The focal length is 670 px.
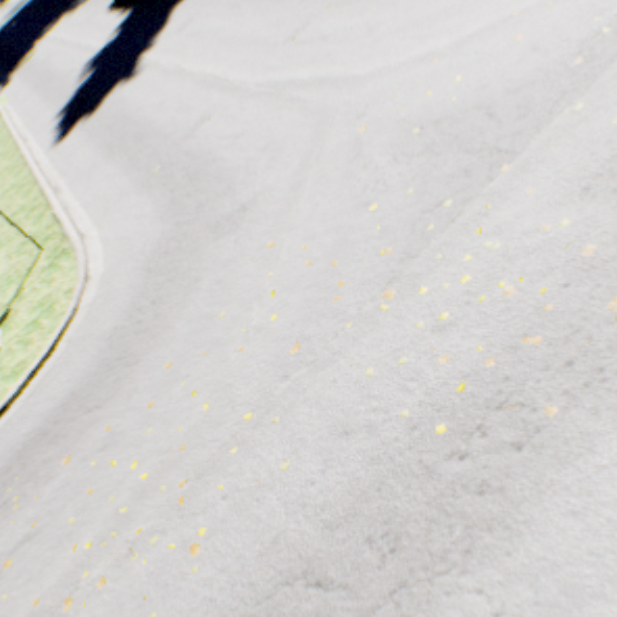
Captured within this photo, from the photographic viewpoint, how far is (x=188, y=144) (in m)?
13.3

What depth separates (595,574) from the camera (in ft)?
12.1

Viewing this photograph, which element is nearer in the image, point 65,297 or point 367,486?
point 367,486

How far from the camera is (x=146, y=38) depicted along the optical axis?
74.5 feet

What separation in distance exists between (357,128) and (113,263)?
15.5 ft

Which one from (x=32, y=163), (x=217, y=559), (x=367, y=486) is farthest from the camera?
(x=32, y=163)

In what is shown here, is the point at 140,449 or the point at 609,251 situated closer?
the point at 609,251

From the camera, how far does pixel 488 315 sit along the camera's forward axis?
18.4 ft

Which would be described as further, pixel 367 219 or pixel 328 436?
pixel 367 219

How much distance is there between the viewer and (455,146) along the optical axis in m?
7.68

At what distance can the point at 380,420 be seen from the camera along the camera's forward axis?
553 centimetres

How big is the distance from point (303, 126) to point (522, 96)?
12.8ft

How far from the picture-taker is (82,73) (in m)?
25.6

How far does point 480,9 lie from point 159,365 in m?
6.54

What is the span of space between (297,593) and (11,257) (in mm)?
12387

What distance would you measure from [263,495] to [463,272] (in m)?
2.72

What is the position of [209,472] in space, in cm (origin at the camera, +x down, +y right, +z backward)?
(161, -95, -639)

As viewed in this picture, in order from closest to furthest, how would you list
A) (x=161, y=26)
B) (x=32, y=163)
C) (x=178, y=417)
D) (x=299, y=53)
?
(x=178, y=417), (x=299, y=53), (x=32, y=163), (x=161, y=26)

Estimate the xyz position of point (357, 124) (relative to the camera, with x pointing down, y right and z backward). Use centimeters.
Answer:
(-249, 71, -953)

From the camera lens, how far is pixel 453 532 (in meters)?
4.42

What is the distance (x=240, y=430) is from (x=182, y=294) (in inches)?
125

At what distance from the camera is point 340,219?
808 cm

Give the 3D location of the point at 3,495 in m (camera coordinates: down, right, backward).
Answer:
(2.41, -3.86, -8.51)
